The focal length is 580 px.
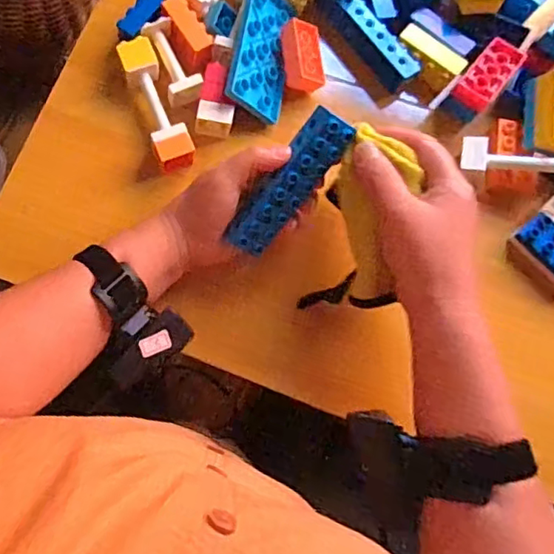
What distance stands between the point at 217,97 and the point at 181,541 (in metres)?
0.376

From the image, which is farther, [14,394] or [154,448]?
[14,394]

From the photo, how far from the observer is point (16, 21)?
741 millimetres

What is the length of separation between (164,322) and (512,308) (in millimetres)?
311

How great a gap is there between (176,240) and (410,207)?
0.563ft

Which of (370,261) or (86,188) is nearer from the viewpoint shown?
(370,261)

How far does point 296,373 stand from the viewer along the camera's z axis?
0.501 meters

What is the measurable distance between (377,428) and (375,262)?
120 millimetres

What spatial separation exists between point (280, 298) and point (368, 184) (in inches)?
5.27

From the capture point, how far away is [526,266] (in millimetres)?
562

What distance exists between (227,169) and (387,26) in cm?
25.3

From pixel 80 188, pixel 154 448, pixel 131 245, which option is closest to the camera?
pixel 154 448

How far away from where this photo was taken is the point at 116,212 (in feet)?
1.739

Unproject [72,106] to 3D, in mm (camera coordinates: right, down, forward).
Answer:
(-196, -164, 516)

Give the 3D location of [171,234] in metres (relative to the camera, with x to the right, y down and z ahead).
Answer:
(-0.085, -0.034, 0.450)

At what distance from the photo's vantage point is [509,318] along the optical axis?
0.573 meters

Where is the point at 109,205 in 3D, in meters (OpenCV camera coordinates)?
(-0.161, -0.069, 0.529)

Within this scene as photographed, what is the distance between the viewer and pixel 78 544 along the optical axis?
0.216 metres

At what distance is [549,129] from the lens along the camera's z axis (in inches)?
21.41

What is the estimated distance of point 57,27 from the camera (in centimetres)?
77.2

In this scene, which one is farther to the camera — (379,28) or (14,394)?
(379,28)

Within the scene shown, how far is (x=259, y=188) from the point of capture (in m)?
0.462

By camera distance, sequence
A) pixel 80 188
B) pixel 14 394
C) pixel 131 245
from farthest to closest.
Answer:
pixel 80 188, pixel 131 245, pixel 14 394
